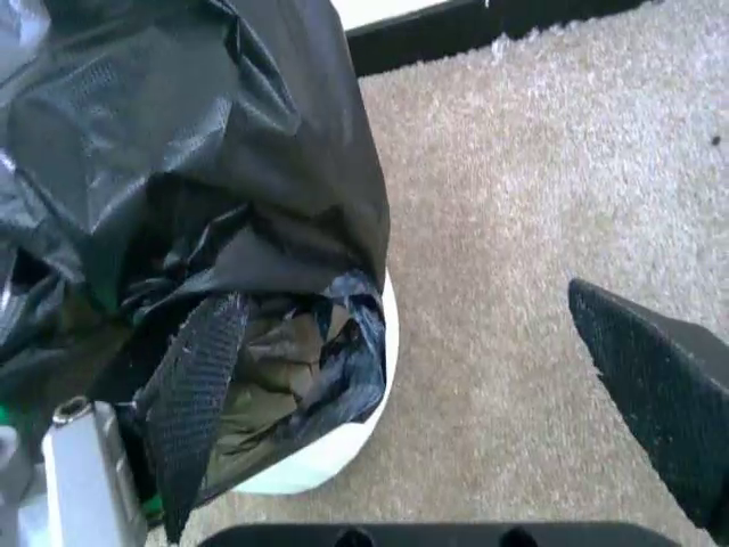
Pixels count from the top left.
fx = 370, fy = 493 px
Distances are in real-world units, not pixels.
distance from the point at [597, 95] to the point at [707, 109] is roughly 3.5 inches
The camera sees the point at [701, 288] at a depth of 11.2 inches.
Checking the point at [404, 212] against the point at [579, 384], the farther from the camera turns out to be the point at [404, 212].
